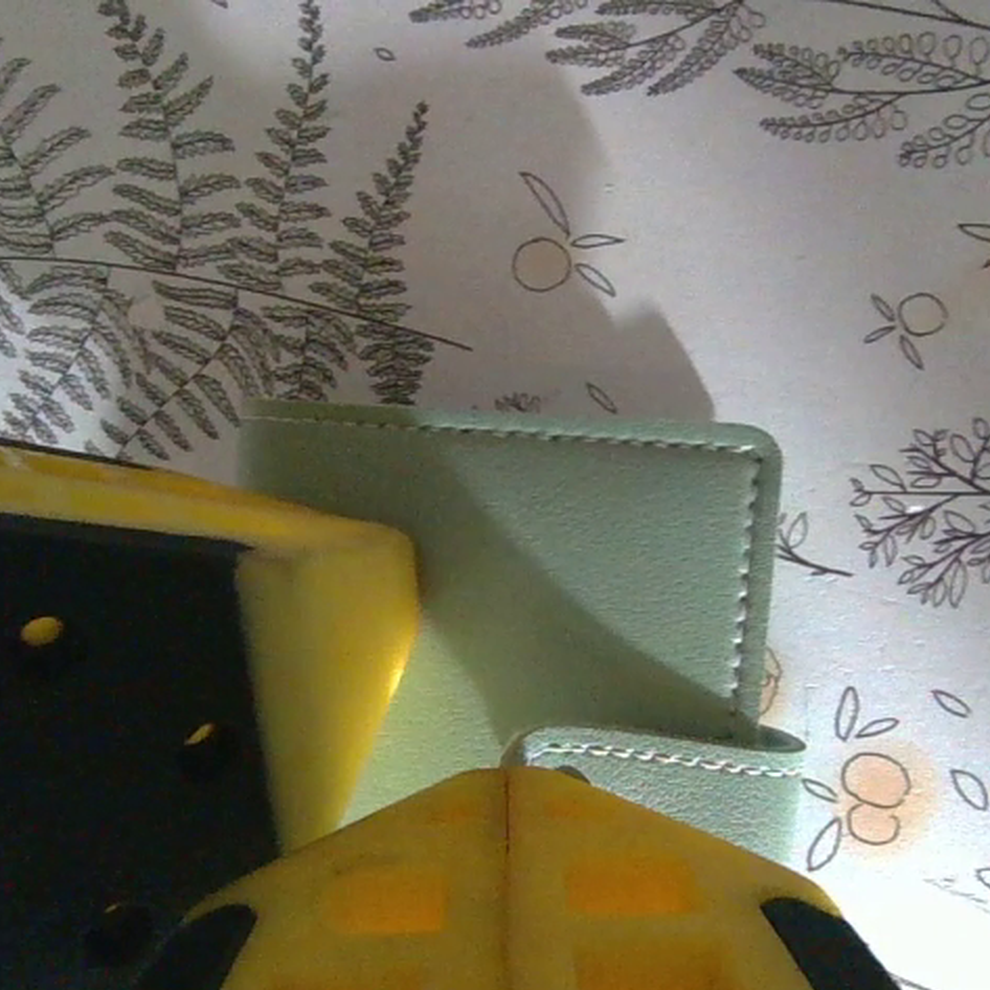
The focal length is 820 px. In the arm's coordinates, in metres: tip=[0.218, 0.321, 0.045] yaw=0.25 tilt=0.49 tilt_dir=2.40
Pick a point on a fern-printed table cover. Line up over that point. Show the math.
Fern-printed table cover: at (855, 229)
Spot straight below the gripper: (527, 780)
Error right in the picture ≈ 0.041 m
Error up in the picture ≈ 0.071 m
Picture right, in the arm's axes = (cos(yaw), sin(yaw)) = (cos(0.25), sin(0.25)) = (0.969, 0.247)
Picture up, in the arm's axes = (-sin(yaw), cos(yaw)) = (-0.247, 0.969)
Move = error right × picture right + error up × picture up = 0.041 × (0.969, 0.247) + 0.071 × (-0.247, 0.969) = (0.022, 0.079) m
Goal = tip + move = (0.218, 0.321) + (0.022, 0.079) = (0.240, 0.400) m
Length of the move = √(0.022² + 0.079²) = 0.082 m
Lined up already (within 0.02 m)? 0.082 ≥ 0.02, so no
